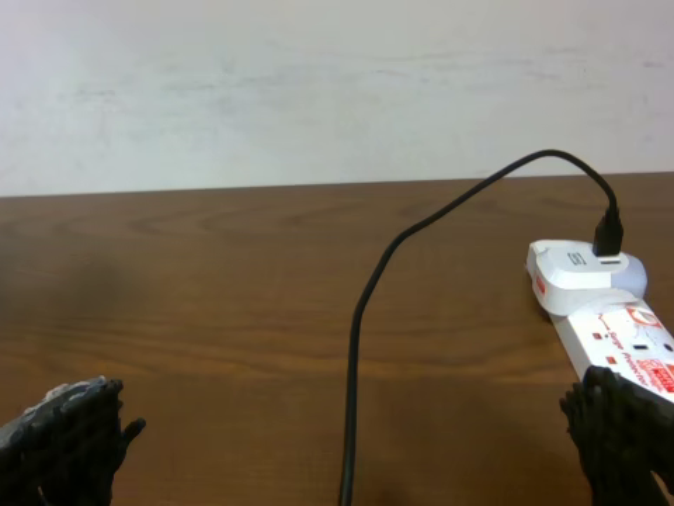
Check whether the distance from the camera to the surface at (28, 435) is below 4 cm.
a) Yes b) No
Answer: b)
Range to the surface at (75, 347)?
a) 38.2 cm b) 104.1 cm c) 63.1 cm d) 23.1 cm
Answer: a)
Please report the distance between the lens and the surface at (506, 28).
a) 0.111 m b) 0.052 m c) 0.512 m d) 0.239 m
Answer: c)
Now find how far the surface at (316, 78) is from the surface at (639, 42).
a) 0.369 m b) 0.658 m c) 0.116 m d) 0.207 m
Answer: a)
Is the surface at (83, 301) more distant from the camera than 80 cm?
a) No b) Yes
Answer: a)
